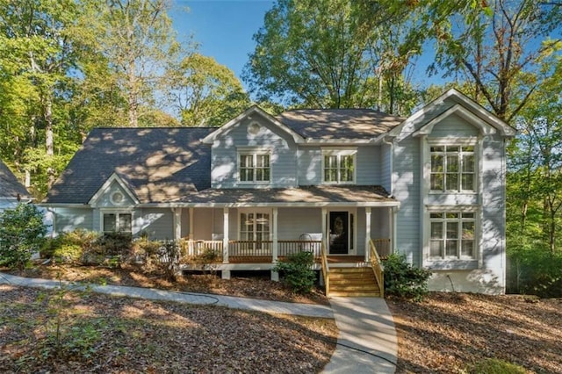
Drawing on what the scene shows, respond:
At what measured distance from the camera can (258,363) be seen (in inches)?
216

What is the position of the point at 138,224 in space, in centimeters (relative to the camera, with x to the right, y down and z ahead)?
(-672, 176, 1376)

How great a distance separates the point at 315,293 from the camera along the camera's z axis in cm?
1067

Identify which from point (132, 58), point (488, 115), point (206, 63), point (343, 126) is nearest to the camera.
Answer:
point (488, 115)

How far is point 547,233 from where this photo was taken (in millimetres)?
17844

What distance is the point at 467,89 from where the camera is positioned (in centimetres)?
2073

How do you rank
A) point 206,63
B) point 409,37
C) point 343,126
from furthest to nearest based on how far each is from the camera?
point 206,63, point 343,126, point 409,37

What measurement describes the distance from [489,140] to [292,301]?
10198 mm

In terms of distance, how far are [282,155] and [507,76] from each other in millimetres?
13607

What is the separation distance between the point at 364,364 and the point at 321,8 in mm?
25932

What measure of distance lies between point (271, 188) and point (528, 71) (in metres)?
16.7

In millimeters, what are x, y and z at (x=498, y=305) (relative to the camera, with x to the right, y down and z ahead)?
(7867, 4307, 10570)

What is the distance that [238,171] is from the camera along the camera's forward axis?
13250 millimetres

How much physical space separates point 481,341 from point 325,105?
23.5 metres

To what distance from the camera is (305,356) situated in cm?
610

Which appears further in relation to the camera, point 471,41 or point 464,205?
point 471,41

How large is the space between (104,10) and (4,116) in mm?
11008

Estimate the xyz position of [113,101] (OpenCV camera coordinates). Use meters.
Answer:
(-14.13, -7.23, 24.67)

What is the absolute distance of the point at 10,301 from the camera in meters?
7.88

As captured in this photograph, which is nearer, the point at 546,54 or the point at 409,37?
the point at 409,37

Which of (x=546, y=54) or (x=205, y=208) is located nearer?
(x=205, y=208)

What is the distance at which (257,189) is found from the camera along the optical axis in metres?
13.1

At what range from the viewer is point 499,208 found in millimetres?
11898
